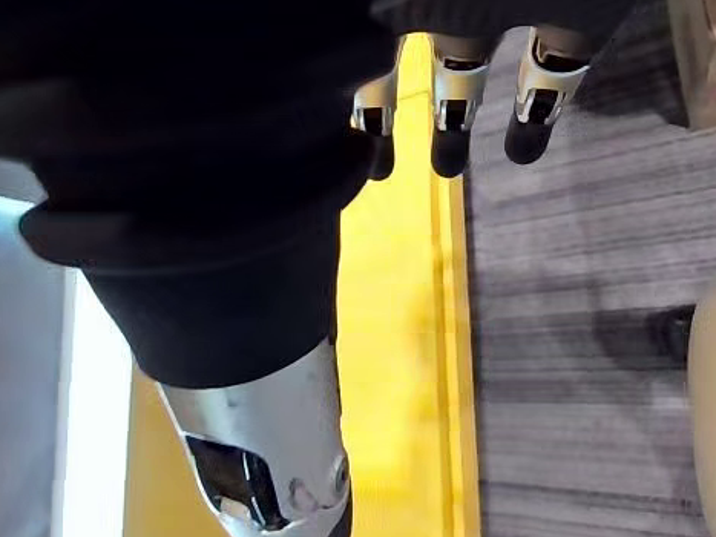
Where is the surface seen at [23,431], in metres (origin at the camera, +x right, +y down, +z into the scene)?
(-0.597, 0.293, 0.852)

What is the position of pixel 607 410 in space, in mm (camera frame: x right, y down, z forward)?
(305, 172, 544)

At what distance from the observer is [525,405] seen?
1.963 ft

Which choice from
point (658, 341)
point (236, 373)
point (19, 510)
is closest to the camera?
point (236, 373)

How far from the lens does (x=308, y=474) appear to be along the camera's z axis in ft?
0.243

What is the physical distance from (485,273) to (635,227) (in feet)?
0.642

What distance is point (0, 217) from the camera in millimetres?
860

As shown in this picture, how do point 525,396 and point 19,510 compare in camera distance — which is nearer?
point 525,396

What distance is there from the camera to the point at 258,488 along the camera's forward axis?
0.070 m

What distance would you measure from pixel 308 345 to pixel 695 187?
0.632 metres

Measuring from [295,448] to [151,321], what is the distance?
0.030m

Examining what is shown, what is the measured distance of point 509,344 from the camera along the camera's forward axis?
622 millimetres

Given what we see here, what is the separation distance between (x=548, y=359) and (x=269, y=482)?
59.2cm

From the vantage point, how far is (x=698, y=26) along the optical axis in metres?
0.409

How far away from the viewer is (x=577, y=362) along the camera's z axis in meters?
0.572

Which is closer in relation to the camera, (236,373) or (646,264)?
(236,373)

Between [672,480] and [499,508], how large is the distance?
20.7 cm

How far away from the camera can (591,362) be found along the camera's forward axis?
0.564m

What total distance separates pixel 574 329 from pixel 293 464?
590mm

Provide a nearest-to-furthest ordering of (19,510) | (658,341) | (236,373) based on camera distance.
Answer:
(236,373) < (658,341) < (19,510)

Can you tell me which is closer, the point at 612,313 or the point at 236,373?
the point at 236,373

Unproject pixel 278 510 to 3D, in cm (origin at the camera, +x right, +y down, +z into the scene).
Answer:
(-1.2, 3.8, 7.3)

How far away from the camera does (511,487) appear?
59.0 cm
